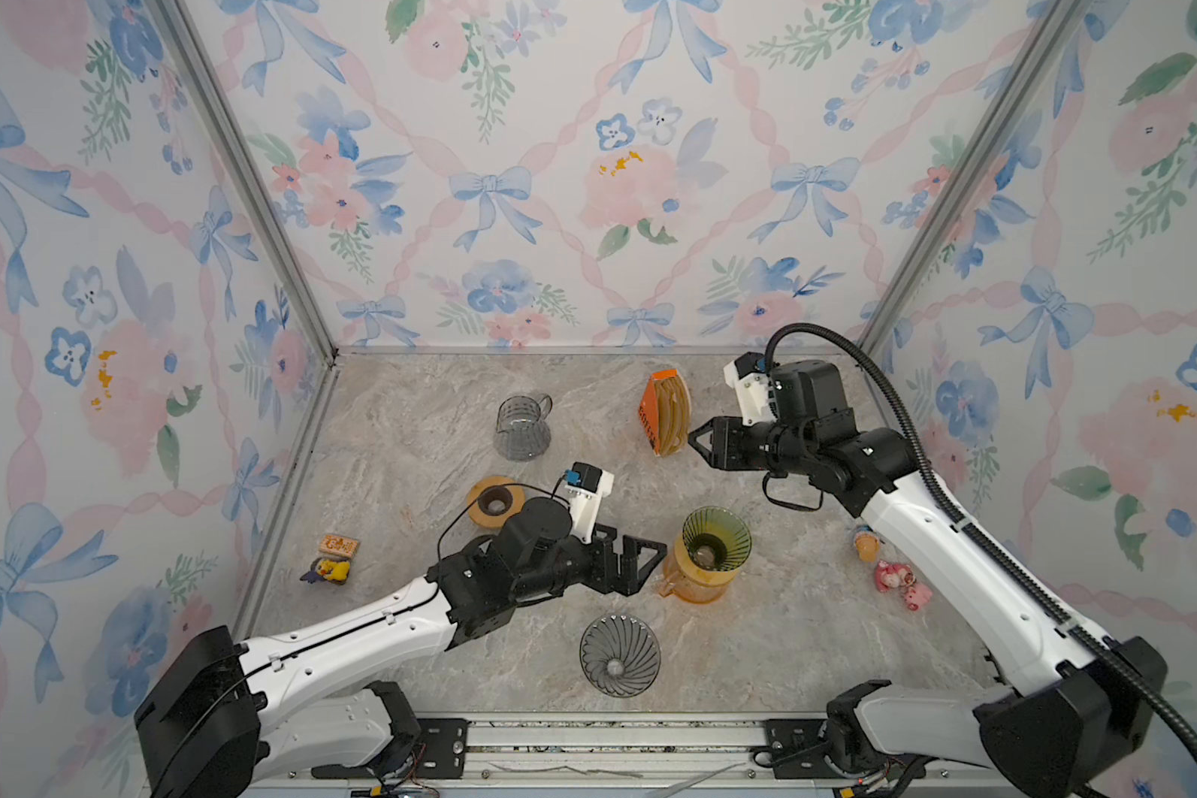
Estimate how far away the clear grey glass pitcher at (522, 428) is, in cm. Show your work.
Edges: (519, 462), (526, 395)
Real span ≈ 12.6 cm
Apparent span = √((526 - 519)² + (462 - 395)²) = 67 px
Focal length ≈ 560 px
Depth = focal length × real span / apparent span = 560 × 12.6 / 67 = 105.3 cm
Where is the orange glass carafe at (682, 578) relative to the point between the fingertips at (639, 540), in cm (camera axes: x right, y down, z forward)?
7.8, 7.9, 9.8
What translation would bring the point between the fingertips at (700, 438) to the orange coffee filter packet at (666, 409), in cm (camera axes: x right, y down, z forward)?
-0.1, -4.0, 26.1
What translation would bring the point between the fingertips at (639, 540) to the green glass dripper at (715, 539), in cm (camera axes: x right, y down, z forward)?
13.0, 2.3, 10.6
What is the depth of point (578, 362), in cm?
123.4
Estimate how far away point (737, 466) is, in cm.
69.0
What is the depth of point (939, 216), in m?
1.00
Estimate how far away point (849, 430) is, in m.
0.59
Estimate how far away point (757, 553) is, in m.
0.95
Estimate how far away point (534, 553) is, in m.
0.57
